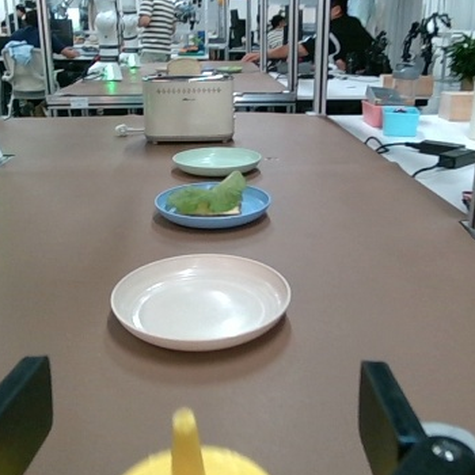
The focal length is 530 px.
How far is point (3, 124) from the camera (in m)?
1.720
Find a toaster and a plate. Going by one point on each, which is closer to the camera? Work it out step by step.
Toaster: at (189, 107), depth ≈ 140.7 cm
Plate: at (197, 301), depth ≈ 60.4 cm
Comparison: 60.4 < 140.7
Closer to the camera: plate
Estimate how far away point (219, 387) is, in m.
0.467
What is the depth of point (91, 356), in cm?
51.1
